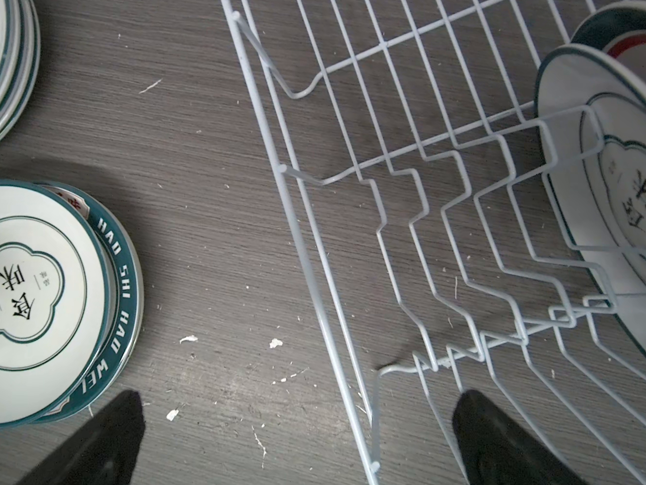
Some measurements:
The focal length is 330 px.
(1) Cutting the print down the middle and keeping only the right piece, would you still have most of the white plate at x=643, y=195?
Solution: Yes.
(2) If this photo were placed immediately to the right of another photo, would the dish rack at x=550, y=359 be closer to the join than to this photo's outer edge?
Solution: No.
